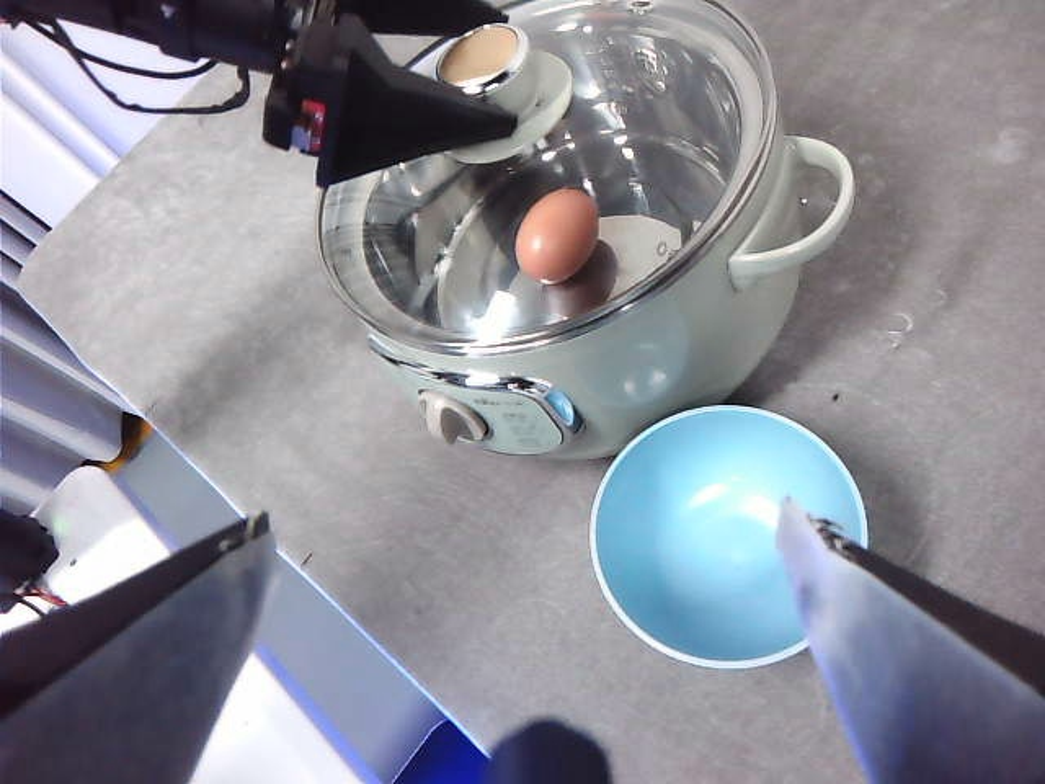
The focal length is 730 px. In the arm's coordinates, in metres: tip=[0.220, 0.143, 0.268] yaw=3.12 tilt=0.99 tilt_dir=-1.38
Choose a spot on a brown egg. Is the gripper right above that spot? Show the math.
Brown egg: pixel (555, 234)
Where the gripper would land: (700, 747)
Gap right in the image ~ -0.039 m
Gap up in the image ~ 0.242 m
Image right, in the arm's axes = (cos(yaw), sin(yaw)) = (cos(3.12), sin(3.12)) = (-1.000, 0.022)
Image up, in the arm's axes = (-sin(yaw), cos(yaw)) = (-0.022, -1.000)
Move = gap right * image right + gap up * image up = -0.039 * (-1.000, 0.022) + 0.242 * (-0.022, -1.000) = (0.034, -0.243) m
Target = tip + move = (0.220, 0.143) + (0.034, -0.243) = (0.254, -0.100) m
Length of the move = sqrt(0.034**2 + (-0.243)**2) = 0.245 m
Lined up (within 0.02 m)? 0.245 >= 0.02, so no
